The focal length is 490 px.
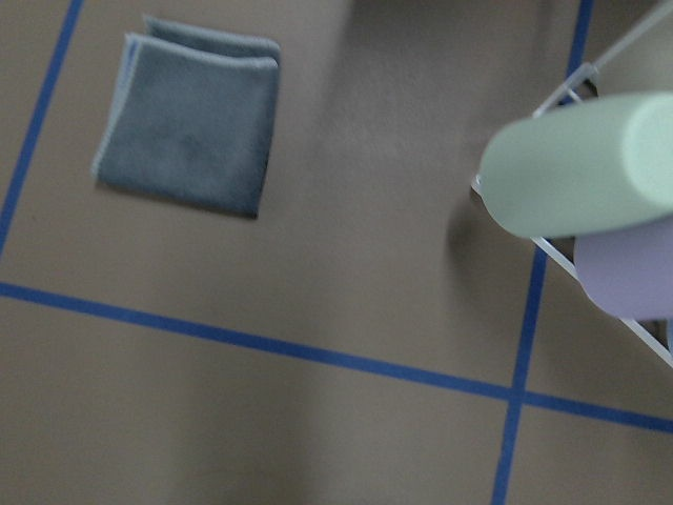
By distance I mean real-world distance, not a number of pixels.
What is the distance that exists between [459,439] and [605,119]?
0.237m

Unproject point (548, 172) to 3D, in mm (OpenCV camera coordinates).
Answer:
(109, -41, 251)

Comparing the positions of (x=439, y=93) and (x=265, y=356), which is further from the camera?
(x=439, y=93)

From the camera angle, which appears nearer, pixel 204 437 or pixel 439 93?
pixel 204 437

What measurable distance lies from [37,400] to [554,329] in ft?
1.251

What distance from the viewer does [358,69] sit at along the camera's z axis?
0.382 meters

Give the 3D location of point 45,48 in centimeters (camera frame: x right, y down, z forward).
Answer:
(-23.0, -15.9, 38.0)

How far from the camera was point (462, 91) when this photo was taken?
0.381 m

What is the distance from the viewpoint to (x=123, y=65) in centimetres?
37.3

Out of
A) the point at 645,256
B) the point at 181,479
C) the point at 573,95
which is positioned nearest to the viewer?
the point at 645,256

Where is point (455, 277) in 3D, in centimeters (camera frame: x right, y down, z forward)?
(8.8, 2.0, 36.4)

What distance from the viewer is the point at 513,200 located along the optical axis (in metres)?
0.283

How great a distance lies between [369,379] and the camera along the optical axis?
0.355 meters

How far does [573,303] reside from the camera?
363mm

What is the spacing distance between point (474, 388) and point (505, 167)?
16.6 centimetres

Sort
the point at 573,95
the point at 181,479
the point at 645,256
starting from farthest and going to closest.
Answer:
the point at 573,95, the point at 181,479, the point at 645,256

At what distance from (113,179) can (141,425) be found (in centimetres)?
18.0

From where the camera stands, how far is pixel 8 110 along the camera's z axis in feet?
1.228

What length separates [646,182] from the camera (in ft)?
0.712

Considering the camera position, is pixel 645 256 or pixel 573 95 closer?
pixel 645 256

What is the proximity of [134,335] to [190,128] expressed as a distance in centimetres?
15.8

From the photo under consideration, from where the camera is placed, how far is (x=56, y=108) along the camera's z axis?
0.375 metres

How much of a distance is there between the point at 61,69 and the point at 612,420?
49.4cm
